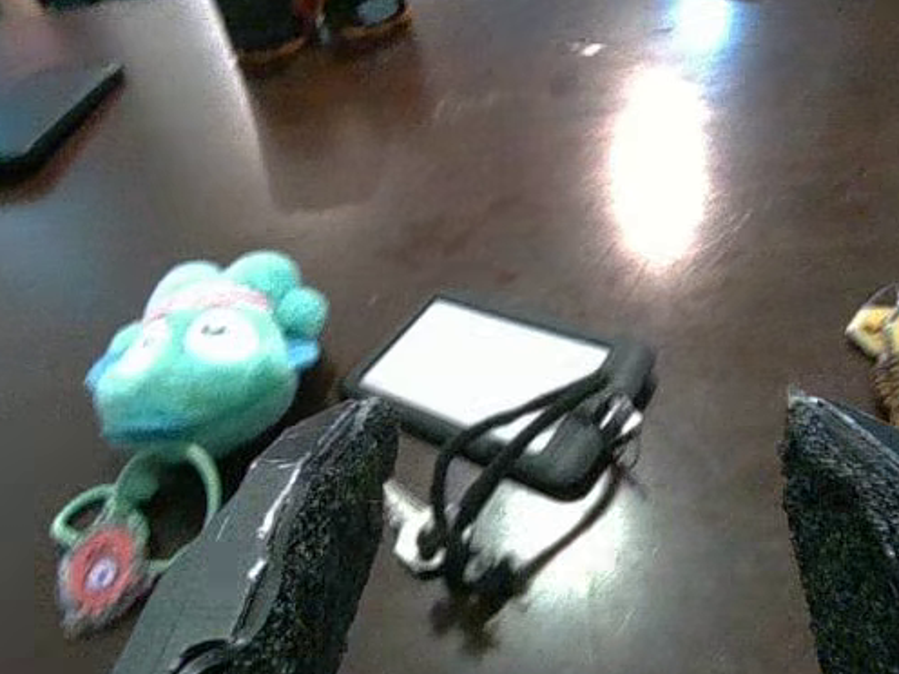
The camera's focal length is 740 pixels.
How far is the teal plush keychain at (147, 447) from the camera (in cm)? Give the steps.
Actual size ≈ 13.4 cm
Endpoints: (58, 573), (283, 256)
Size in the image = √((283 − 58)² + (573 − 256)²) = 389 px
Distance from the camera = focal length × actual size ÷ size in the image = 740 × 13.4 ÷ 389 = 25.5 cm
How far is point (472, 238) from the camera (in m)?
0.34
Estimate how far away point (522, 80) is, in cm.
46.6
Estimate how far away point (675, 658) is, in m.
0.19
